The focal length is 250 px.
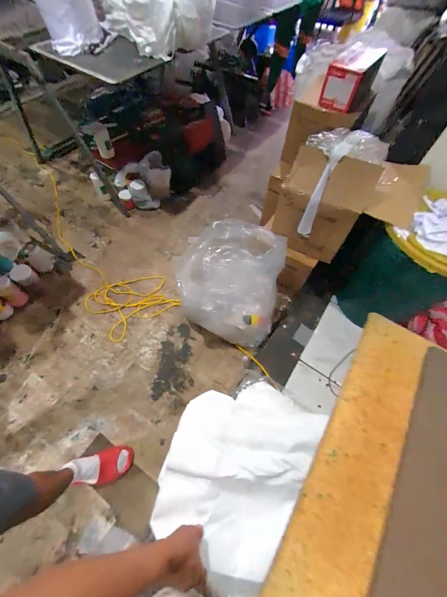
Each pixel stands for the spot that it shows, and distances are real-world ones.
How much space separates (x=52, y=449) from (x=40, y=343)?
510 mm

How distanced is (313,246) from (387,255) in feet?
1.004

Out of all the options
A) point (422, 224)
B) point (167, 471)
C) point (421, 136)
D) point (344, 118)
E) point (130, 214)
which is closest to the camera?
point (167, 471)

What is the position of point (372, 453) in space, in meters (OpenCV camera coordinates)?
(0.183, 0.191, 0.304)

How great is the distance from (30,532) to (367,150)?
1897 mm

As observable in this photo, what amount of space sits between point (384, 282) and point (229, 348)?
31.69 inches

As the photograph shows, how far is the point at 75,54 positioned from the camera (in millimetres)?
1098

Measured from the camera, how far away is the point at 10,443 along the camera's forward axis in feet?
3.454

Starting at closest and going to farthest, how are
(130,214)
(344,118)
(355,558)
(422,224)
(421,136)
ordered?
(355,558) → (422,224) → (421,136) → (344,118) → (130,214)

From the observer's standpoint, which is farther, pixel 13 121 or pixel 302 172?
pixel 13 121

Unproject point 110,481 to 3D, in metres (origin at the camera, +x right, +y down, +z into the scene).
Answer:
(-0.465, 0.748, 1.012)

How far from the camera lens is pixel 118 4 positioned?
1.093 metres

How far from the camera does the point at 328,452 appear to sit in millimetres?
302

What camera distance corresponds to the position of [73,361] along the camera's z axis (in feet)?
4.042

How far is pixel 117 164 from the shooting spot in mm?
1776

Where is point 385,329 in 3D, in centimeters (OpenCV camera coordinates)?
(25.1, 4.8, 38.3)

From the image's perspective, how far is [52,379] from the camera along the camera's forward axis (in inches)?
47.29

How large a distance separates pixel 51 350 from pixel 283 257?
1.241 m

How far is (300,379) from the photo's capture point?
3.858ft

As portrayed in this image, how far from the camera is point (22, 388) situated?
1.164 m

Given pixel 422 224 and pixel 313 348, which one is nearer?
pixel 422 224

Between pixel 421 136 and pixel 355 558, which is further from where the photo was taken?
pixel 421 136

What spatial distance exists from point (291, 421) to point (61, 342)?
120.2 cm
